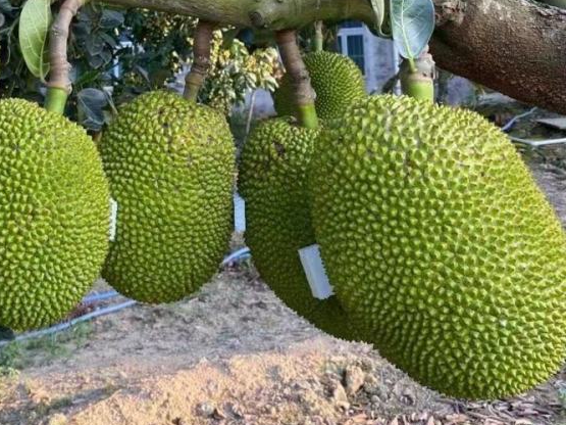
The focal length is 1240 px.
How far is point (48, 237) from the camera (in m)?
1.815
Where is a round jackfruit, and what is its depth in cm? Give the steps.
Location: (28, 218)
Edge pixels: (15, 328), (40, 107)
Size in pixels = sqrt((40 - 15)^2 + (328 - 107)^2) = 222 px
Real size: about 32.8 cm
Distance = focal length * real size / size in pixels = 1240 * 32.8 / 222 = 183.2 cm
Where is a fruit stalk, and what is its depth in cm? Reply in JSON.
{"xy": [61, 51], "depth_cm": 194.0}
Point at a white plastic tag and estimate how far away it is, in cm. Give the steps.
Location: (315, 272)
Edge pixels: (307, 247), (324, 299)
Size in pixels = sqrt((324 - 307)^2 + (299 - 247)^2) = 55 px
Real size: about 8.4 cm
Distance = focal length * real size / size in pixels = 1240 * 8.4 / 55 = 189.4 cm
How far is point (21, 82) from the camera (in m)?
2.616
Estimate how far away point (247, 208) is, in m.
2.086
